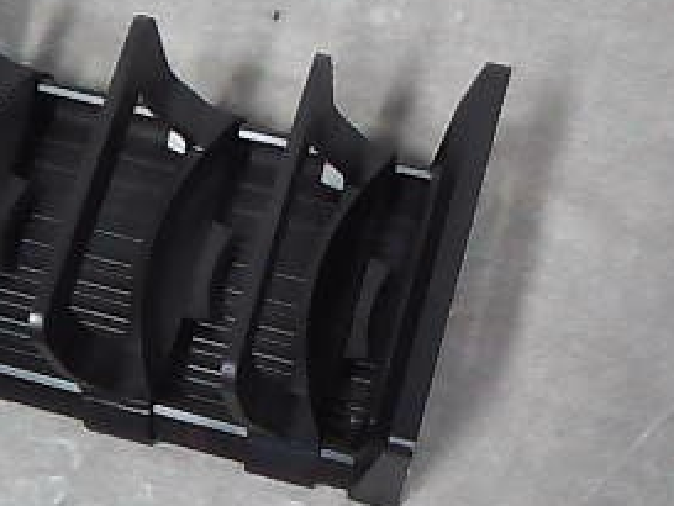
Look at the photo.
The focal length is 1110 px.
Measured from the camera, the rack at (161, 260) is 35.7 cm away.
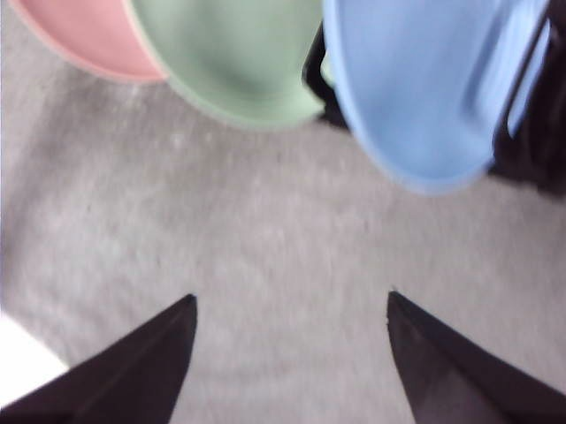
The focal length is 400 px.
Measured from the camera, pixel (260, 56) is 31.7 cm away.
